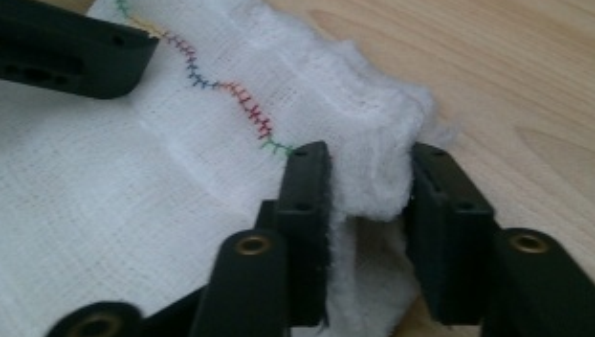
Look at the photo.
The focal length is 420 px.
I'd like the distance from the camera to the cloth near (69, 196).

9.8 cm

